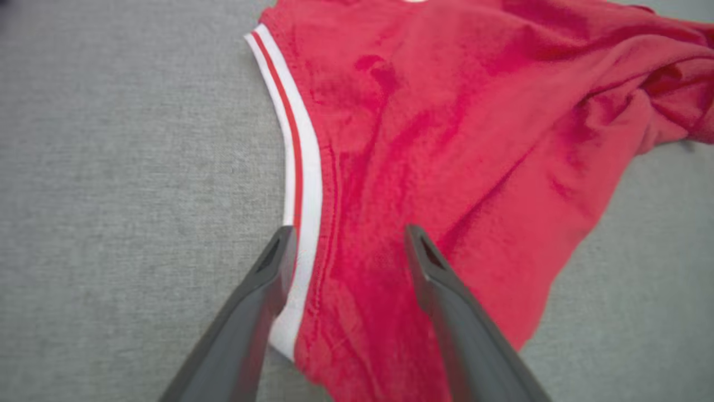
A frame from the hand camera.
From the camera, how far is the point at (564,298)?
Estimated at 0.136 meters.
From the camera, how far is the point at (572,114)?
Estimated at 0.165 meters.
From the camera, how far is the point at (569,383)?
Estimated at 0.117 meters.
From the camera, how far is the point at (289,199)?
Estimated at 0.121 meters.
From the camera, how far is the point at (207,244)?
Estimated at 0.113 meters.
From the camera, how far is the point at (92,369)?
Estimated at 0.090 meters.
